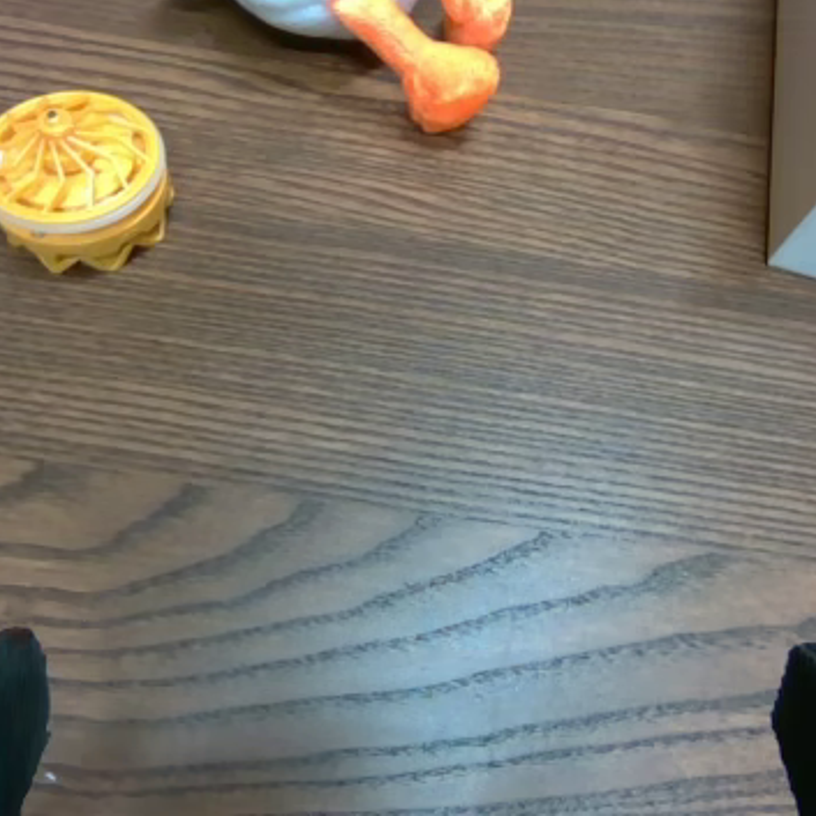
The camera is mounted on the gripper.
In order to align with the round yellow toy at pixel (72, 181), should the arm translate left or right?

Left

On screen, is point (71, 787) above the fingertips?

No

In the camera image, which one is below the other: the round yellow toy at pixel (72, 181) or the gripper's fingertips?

The gripper's fingertips

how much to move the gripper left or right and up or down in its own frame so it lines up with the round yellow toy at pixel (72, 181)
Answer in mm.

93 millimeters left, then 37 millimeters up

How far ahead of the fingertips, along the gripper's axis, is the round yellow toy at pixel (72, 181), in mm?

136 millimeters

